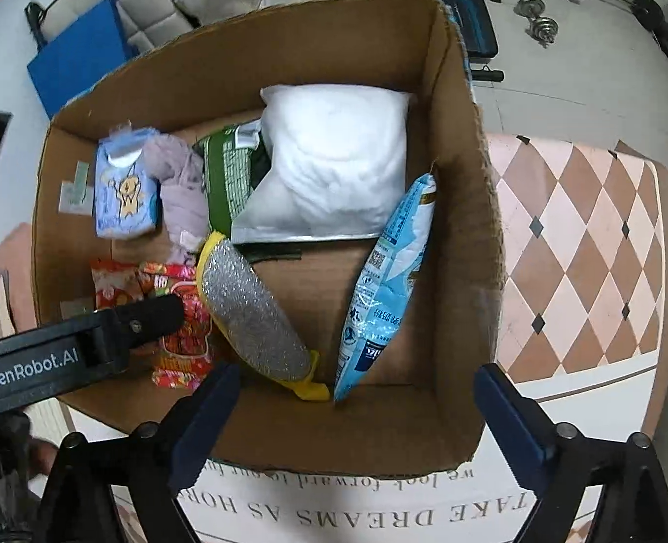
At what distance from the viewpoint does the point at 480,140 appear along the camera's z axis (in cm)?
11.3

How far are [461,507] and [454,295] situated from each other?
0.831ft

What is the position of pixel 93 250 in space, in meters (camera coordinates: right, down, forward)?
(-0.249, -0.024, 0.241)

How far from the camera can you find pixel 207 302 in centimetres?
18.8

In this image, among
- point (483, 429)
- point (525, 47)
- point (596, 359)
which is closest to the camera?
point (483, 429)

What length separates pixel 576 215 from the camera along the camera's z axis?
206mm

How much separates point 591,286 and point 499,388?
0.224 metres

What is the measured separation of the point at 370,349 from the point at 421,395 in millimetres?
61

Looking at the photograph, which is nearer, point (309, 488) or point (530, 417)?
point (530, 417)

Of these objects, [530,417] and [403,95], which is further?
[403,95]

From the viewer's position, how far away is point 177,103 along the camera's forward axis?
0.201 meters

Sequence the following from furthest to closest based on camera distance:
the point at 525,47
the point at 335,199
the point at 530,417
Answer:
the point at 525,47, the point at 335,199, the point at 530,417

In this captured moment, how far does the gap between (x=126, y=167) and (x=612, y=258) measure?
0.467 m

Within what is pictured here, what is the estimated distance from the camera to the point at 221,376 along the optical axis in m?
0.092

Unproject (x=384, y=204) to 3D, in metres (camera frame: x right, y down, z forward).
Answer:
(0.030, -0.039, 0.175)

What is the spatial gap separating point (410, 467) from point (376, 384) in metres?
0.107

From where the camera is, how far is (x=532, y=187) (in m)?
0.212

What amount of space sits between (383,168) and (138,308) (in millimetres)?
149

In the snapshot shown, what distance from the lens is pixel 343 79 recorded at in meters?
0.192

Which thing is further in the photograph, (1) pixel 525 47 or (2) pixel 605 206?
(1) pixel 525 47

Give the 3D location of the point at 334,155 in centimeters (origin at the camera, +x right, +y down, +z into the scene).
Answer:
(0.0, -6.6, 16.3)

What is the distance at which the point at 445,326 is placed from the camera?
0.603ft

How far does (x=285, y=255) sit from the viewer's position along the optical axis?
0.753 feet
